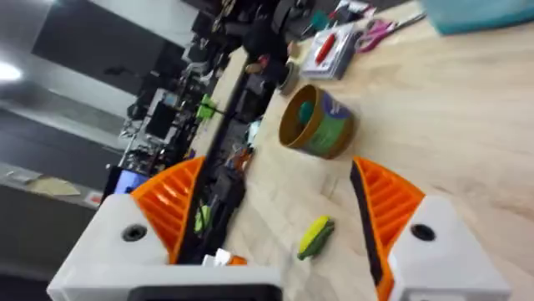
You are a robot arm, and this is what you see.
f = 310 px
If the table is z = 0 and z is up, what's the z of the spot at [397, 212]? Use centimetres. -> 22.4 cm
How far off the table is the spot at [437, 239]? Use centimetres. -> 22.4 cm
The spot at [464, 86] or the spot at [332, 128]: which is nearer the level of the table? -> the spot at [464, 86]
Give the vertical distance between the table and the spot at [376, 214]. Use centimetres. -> 23.1 cm
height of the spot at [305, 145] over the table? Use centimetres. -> 7.8 cm
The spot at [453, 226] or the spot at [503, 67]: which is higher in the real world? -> the spot at [453, 226]
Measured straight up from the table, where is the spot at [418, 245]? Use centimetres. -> 23.2 cm
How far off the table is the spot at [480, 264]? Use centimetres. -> 21.6 cm
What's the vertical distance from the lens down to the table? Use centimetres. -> 35.1 cm
